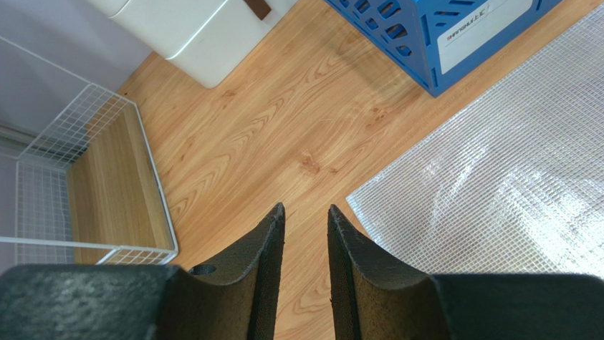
At what distance from the camera does the spot at pixel <307, 261> appear?
A. 12 in B. 8 in
A
I'd like the distance from the camera to the pouch at pixel <500, 162>.
A. 10 in B. 5 in
A
I want to know how far the spot at pixel <498, 167> is from the camera.
A. 10 in B. 6 in
A
How far does the camera sit from the spot at pixel <253, 26>?
A. 4 in B. 17 in C. 34 in D. 8 in
B
How far is it from the spot at pixel <253, 26> over to the pouch at pixel <500, 162>?
A. 7 in B. 14 in
B
Give an estimate of the distance between the spot at pixel <498, 167> and the spot at pixel <307, 261>.
A. 15 in B. 4 in C. 8 in
C
closest to cam between the spot at pixel <153, 75> and the spot at pixel <440, 166>?
A. the spot at pixel <153, 75> B. the spot at pixel <440, 166>
B
Are the camera and the spot at pixel <483, 202> separated by more than 18 in?
A. Yes B. No
B
